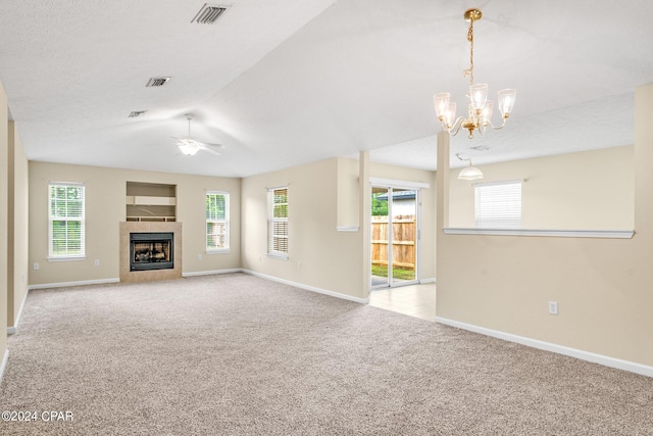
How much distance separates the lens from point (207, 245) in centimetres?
908

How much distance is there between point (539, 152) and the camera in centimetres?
631

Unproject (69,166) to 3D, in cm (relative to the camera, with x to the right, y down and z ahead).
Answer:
(-507, -101, 734)

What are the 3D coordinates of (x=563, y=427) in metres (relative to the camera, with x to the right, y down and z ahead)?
(1.48, 1.31, 2.32)

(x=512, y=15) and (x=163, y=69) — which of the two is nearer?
(x=512, y=15)

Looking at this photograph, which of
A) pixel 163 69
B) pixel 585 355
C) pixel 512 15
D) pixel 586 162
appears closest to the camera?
pixel 512 15

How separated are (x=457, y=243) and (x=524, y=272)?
33.6 inches

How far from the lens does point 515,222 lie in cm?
713

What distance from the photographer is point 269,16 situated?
2.26 meters

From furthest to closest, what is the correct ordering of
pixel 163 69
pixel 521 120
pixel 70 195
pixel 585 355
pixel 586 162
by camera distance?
1. pixel 70 195
2. pixel 586 162
3. pixel 521 120
4. pixel 585 355
5. pixel 163 69

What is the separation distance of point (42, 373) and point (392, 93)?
4.01 metres

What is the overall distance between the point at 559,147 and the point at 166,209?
8.09m

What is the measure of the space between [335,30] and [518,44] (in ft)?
4.43

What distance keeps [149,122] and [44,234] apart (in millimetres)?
4087

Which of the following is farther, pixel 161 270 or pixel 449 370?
pixel 161 270

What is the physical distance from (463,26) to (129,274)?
310 inches

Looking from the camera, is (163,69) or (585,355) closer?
(163,69)

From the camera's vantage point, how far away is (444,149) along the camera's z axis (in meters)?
4.75

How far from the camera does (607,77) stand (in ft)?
10.2

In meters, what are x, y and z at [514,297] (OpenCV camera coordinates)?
(2.05, 0.87, 4.04)

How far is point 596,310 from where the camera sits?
3.43 metres

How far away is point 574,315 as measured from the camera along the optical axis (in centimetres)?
357

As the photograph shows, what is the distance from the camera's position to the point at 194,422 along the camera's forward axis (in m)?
2.35
